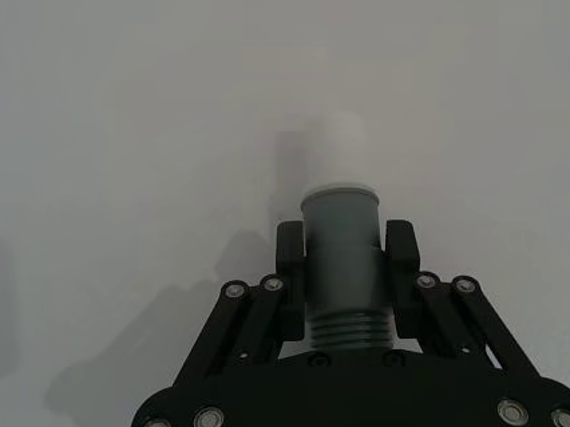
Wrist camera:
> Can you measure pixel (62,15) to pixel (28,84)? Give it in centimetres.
My estimate is 3.2 centimetres.
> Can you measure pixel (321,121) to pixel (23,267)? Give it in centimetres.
My estimate is 11.2 centimetres.
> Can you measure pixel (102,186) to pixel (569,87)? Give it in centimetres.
My estimate is 17.9 centimetres.
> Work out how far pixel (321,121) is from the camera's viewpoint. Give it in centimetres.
18.8 centimetres.
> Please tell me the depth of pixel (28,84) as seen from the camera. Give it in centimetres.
Its depth is about 19.9 centimetres.
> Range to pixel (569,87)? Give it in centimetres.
Maybe 19.5 centimetres.
